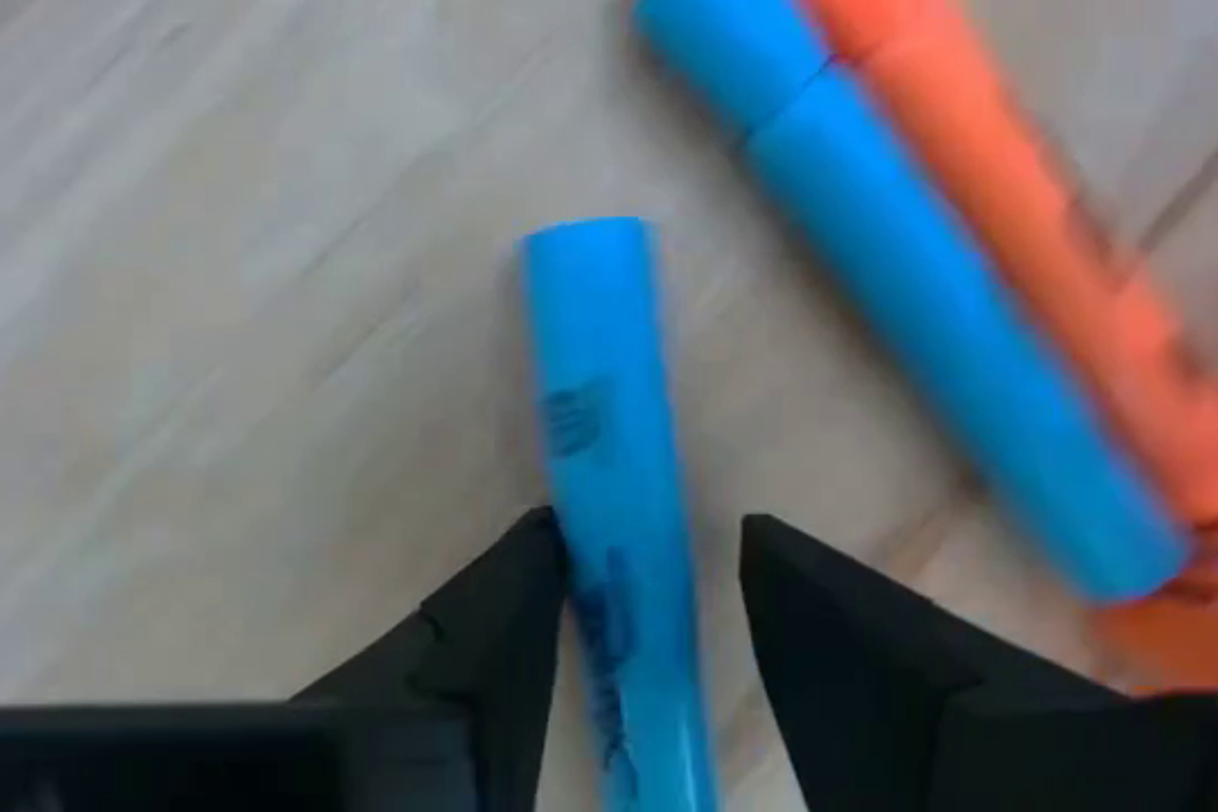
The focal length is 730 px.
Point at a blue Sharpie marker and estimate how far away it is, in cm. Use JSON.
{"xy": [589, 258], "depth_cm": 8.3}
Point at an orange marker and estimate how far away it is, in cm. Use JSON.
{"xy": [905, 41], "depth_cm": 8.6}
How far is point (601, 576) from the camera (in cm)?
8.7
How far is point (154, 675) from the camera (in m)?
0.09
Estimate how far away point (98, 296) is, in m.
0.08
